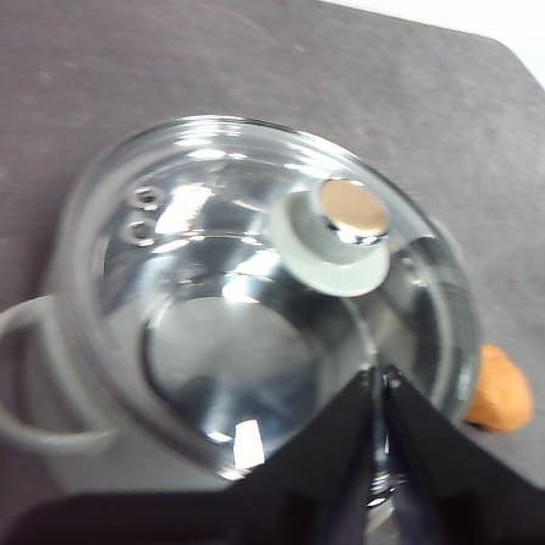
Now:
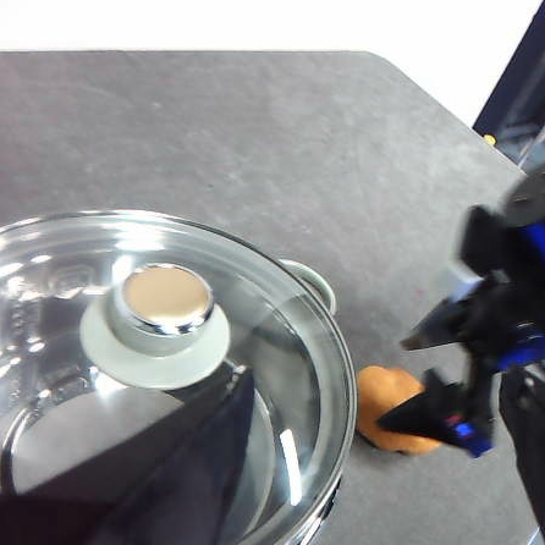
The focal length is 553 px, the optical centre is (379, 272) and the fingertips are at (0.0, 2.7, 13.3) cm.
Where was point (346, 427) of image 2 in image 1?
[464, 379]
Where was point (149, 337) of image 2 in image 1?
[328, 240]
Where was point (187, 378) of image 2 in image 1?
[344, 288]
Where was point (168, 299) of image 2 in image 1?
[354, 210]
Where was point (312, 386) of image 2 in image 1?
[426, 335]
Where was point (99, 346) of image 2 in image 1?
[280, 239]
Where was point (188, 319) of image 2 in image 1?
[366, 233]
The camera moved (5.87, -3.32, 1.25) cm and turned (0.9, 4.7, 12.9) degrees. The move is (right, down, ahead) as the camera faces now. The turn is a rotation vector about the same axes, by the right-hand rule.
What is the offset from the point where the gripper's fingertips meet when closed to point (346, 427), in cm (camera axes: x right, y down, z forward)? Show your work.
Same point in image 1: (464, 379)
Lens distortion: small
Corrected for the turn = (464, 379) rotated by (-0.9, -4.7, -12.9) degrees = (441, 370)
Parallax in x = 441 - 346 = 95 px
Pixels from centre = 441 - 379 = 62 px
Depth = (focal length * move right - pixels from centre * move ahead) / parallax = (553 * 5.87 - 62 * 1.25) / 95 = (3246.11 - 77.5) / 95 = 3168.61 / 95 = 33.4 cm
Right of the camera = (x - centre x) * depth / focal length = (346 - 379) * 33.4 / 553 = -2.0 cm
Down from the camera = (y - centre y) * depth / focal length = (427 - 272) * 33.4 / 553 = 9.4 cm
From the fingertips = (right, down, depth) - fingertips = (-2.0, 9.4, 33.4) - (0.0, 2.7, 13.3) = (-2.0, 6.7, 20.1) cm
If I closed now, would that point be between the fingertips? no
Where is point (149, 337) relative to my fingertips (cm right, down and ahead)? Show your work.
Same point in image 1: (328, 240)
Lens distortion: small
Corrected for the turn = (328, 240) rotated by (-0.9, -4.7, -12.9) degrees = (277, 266)
Parallax in x = 277 - 149 = 128 px
Pixels from centre = 277 - 379 = -102 px
Depth = (focal length * move right - pixels from centre * move ahead) / parallax = (553 * 5.87 - (-102) * 1.25) / 128 = (3246.11 - (-127.5)) / 128 = 3373.61 / 128 = 26.4 cm
Right of the camera = (x - centre x) * depth / focal length = (149 - 379) * 26.4 / 553 = -11.0 cm
Down from the camera = (y - centre y) * depth / focal length = (337 - 272) * 26.4 / 553 = 3.1 cm
From the fingertips = (right, down, depth) - fingertips = (-11.0, 3.1, 26.4) - (0.0, 2.7, 13.3) = (-11.0, 0.4, 13.1) cm
If I closed now, would that point be between the fingertips? no
